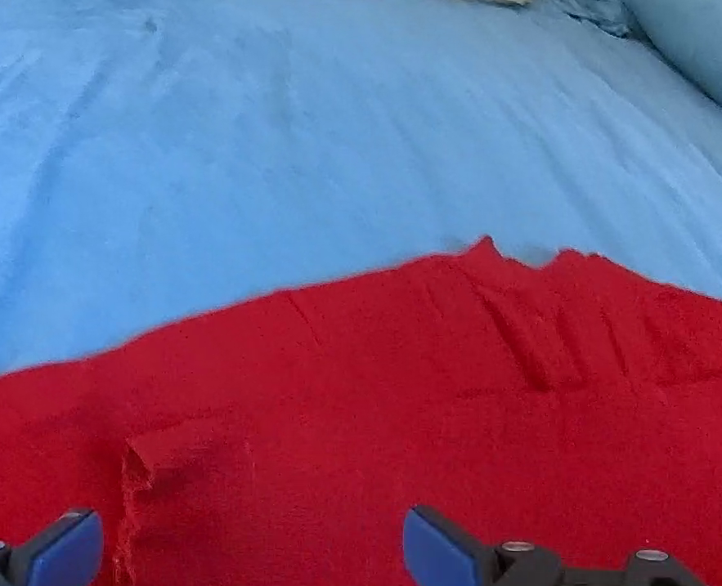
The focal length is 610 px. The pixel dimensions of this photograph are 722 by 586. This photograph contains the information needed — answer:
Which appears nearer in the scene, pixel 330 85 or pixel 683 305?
pixel 683 305

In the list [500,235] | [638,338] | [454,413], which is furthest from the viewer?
[500,235]

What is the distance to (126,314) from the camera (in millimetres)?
275

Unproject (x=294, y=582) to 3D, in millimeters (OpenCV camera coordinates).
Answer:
(-20, 98, 189)

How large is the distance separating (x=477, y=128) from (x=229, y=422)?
0.37 meters

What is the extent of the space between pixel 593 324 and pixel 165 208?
0.25m

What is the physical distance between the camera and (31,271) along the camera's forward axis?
28.6 centimetres

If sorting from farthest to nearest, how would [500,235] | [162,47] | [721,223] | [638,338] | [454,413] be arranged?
[162,47]
[721,223]
[500,235]
[638,338]
[454,413]

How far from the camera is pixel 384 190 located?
1.305 ft

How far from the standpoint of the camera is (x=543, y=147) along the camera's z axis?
50.3 centimetres

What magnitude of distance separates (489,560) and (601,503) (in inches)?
6.24

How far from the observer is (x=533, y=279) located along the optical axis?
0.34 meters

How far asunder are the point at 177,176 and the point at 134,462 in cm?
22.0

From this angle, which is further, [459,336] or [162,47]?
[162,47]

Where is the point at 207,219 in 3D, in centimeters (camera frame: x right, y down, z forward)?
(-8.8, -4.4, 34.4)

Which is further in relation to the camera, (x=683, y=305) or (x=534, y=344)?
(x=683, y=305)

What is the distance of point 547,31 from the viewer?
870mm

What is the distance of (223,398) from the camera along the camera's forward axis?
0.24 metres

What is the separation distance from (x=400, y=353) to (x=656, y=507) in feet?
0.46

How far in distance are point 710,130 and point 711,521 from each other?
0.62 m

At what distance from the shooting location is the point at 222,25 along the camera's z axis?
2.101 ft

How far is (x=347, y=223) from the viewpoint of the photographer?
36.2 cm

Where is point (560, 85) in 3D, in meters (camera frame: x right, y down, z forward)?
(0.237, -0.244, 0.656)
